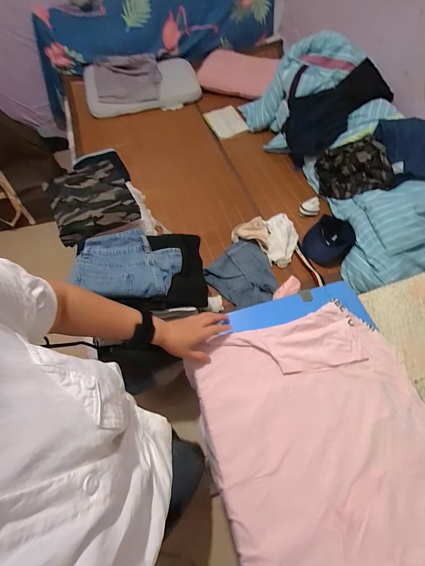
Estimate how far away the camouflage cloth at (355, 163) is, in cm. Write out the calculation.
Edge pixels: (318, 183), (392, 166)
True size ≈ 32.2 cm
Apparent size = sqrt((392 - 318)^2 + (183 - 166)^2) = 76 px
Focal length ≈ 280 px
Distance from the camera = focal length * true size / apparent size = 280 * 32.2 / 76 = 118.6 cm
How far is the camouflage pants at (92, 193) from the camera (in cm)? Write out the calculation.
Edge pixels: (51, 212), (130, 180)
True size ≈ 29.4 cm
Apparent size = sqrt((130 - 51)^2 + (212 - 180)^2) = 85 px
Distance from the camera = focal length * true size / apparent size = 280 * 29.4 / 85 = 96.8 cm
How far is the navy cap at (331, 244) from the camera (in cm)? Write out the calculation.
Edge pixels: (347, 221), (315, 263)
True size ≈ 21.4 cm
Apparent size = sqrt((347 - 315)^2 + (263 - 221)^2) = 53 px
Distance from the camera = focal length * true size / apparent size = 280 * 21.4 / 53 = 113.1 cm
